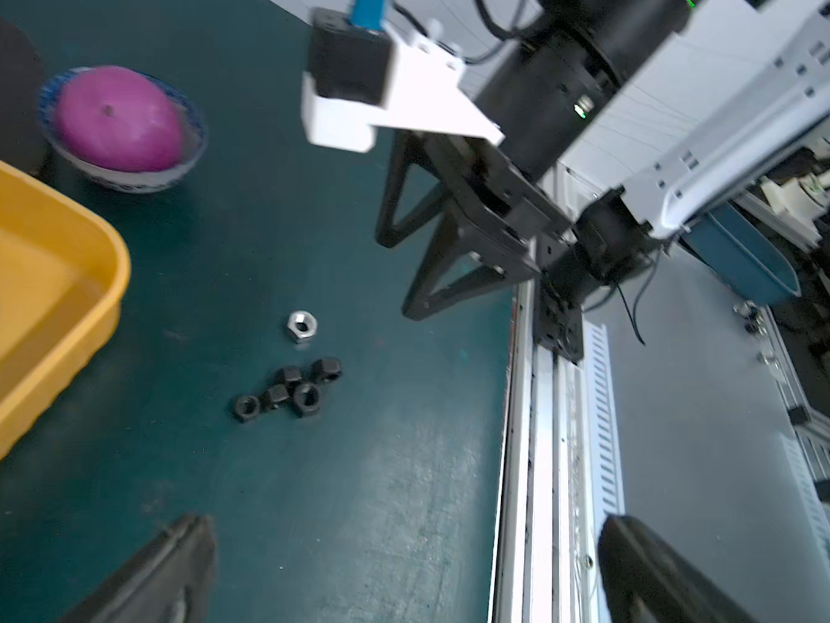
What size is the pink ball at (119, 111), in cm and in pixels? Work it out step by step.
Physical size ~ 7.7 cm
Endpoints: (119, 67), (119, 170)
Size in the image = 170 - 67 = 103 px
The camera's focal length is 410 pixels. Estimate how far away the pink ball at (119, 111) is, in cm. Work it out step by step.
Depth = focal length * physical size / size in the image = 410 * 7.7 / 103 = 30.7 cm
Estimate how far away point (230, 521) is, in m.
0.276
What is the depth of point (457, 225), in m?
0.202
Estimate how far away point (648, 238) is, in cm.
43.4
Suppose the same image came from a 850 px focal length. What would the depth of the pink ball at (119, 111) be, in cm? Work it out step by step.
Depth = focal length * physical size / size in the image = 850 * 7.7 / 103 = 63.5 cm
